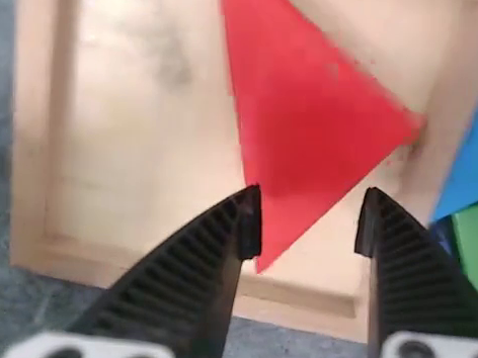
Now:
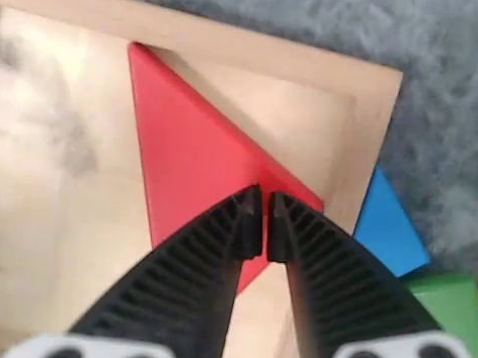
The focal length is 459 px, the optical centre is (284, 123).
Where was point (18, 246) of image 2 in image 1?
[112, 163]
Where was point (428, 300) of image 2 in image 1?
out of view
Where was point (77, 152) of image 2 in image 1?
[172, 65]
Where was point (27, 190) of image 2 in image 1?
[121, 106]
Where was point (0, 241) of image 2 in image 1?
[93, 158]
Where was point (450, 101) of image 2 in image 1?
out of view
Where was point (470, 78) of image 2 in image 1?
out of view
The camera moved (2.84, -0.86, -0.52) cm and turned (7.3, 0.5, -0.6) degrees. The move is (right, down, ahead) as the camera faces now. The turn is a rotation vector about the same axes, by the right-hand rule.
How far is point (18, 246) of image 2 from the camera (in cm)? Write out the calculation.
Same point in image 1: (112, 163)
Lens distortion: small
Without the rotation = (112, 163) rotated by (-7.3, -0.5, 0.6) degrees = (103, 221)
Disparity in x = 103 − 18 = 85 px
Pixels from centre = 103 − 284 = -181 px
Depth = (focal length × move right − pixels from centre × move ahead) / disparity = (459 × 2.84 − (-181) × (-0.52)) / 85 = (1303.56 − 94.12) / 85 = 1209.44 / 85 = 14.2 cm
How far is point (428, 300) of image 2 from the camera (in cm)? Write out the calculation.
Same point in image 1: out of view, so can't triangulate
Estimated depth ≈ 13.1 cm
